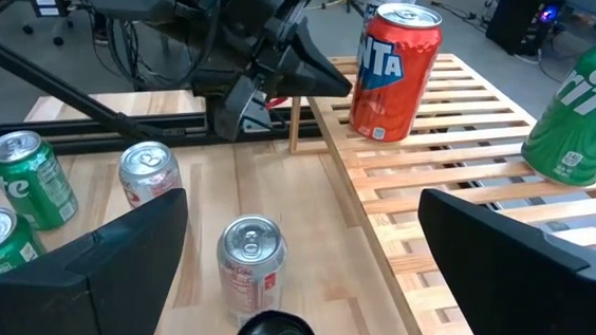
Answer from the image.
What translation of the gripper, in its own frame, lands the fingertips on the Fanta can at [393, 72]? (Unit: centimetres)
8.6 centimetres right / 1.3 centimetres up / 20.6 centimetres forward.
